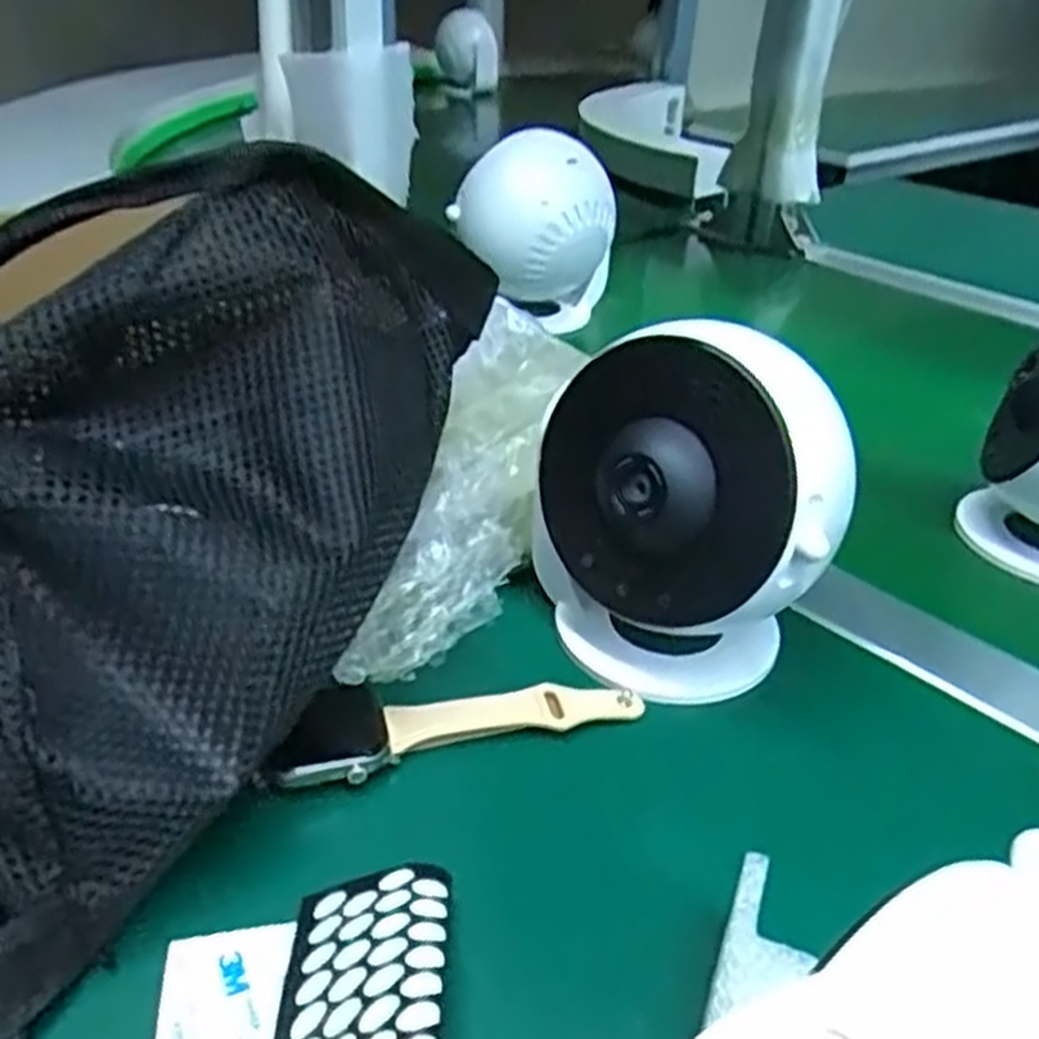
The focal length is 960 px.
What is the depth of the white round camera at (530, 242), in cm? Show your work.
Opposite edges: (471, 166), (587, 321)
Real span ≈ 12.8 cm
Apparent span = sqrt((587 - 471)^2 + (321 - 166)^2) = 194 px
Depth = focal length * real span / apparent span = 960 * 12.8 / 194 = 63.3 cm
